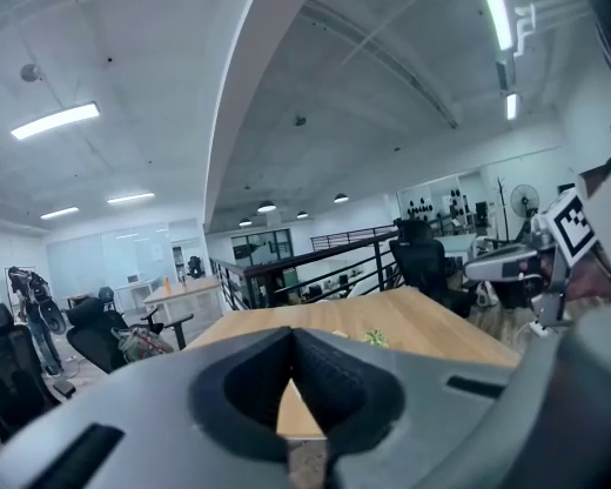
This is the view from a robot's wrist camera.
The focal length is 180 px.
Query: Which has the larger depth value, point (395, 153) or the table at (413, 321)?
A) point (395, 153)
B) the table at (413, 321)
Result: A
